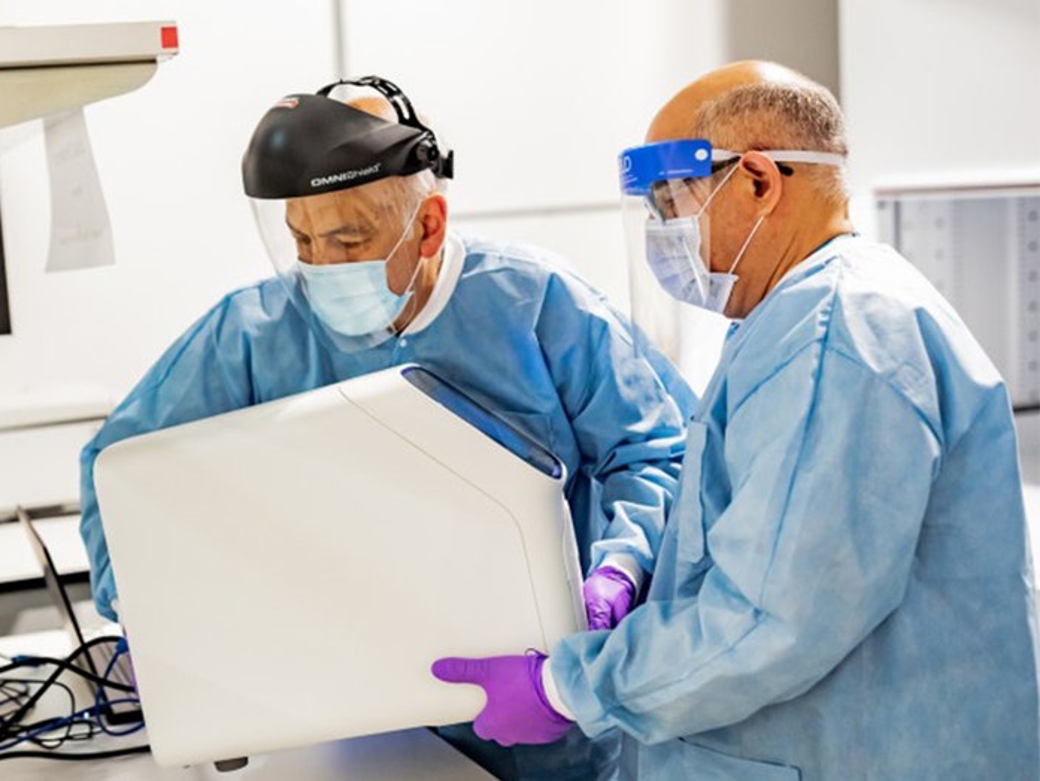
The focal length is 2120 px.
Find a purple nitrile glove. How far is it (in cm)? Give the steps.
Location: (508, 698)
Opposite edges: (446, 657), (561, 736)
Apparent size = sqrt((561 - 446)^2 + (736 - 657)^2) = 140 px
Physical size: about 13.2 cm
Distance from the camera = focal length * physical size / apparent size = 2120 * 13.2 / 140 = 199.9 cm
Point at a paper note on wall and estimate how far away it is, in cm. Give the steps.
Location: (75, 197)
Opposite edges: (66, 112), (82, 268)
Apparent size = sqrt((82 - 66)^2 + (268 - 112)^2) = 157 px
Physical size: about 16.5 cm
Distance from the camera = focal length * physical size / apparent size = 2120 * 16.5 / 157 = 222.8 cm
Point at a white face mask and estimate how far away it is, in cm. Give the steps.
Location: (688, 259)
Opposite edges: (667, 220), (721, 312)
Apparent size = sqrt((721 - 667)^2 + (312 - 220)^2) = 107 px
Physical size: about 10.3 cm
Distance from the camera = focal length * physical size / apparent size = 2120 * 10.3 / 107 = 204.1 cm
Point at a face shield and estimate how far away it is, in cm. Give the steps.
Location: (342, 211)
Opposite edges: (327, 88), (363, 348)
Apparent size = sqrt((363 - 327)^2 + (348 - 88)^2) = 262 px
Physical size: about 27.7 cm
Distance from the camera = focal length * physical size / apparent size = 2120 * 27.7 / 262 = 224.1 cm
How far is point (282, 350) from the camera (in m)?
2.415
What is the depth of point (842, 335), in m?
1.854
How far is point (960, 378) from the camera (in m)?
1.879
